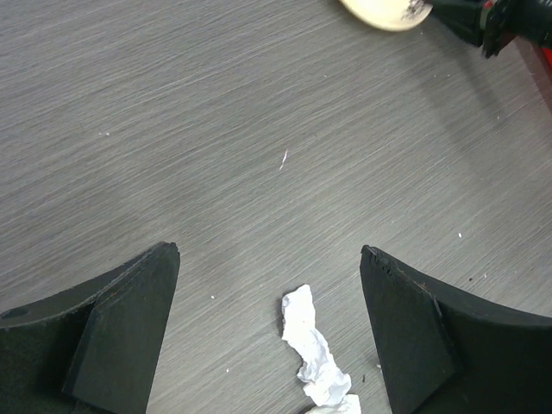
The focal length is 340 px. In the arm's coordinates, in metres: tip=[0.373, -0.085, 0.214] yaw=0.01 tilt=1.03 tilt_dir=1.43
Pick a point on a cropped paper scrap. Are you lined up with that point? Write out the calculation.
Cropped paper scrap: pixel (310, 354)
Going straight down, the gripper lands at: (225, 253)
Offset right in the image ≈ 0.086 m
Offset up in the image ≈ -0.101 m
Image right, in the arm's axes = (cos(yaw), sin(yaw)) = (cos(0.01), sin(0.01)) = (1.000, 0.010)
Image up, in the arm's axes = (-sin(yaw), cos(yaw)) = (-0.010, 1.000)
Move = offset right * image right + offset up * image up = 0.086 * (1.000, 0.010) + (-0.101) * (-0.010, 1.000) = (0.087, -0.100) m
Goal = tip + move = (0.373, -0.085) + (0.087, -0.100) = (0.460, -0.185) m
Distance to move = sqrt(0.087^2 + (-0.100)^2) = 0.133 m
Lined up (within 0.02 m)? 0.133 >= 0.02, so no
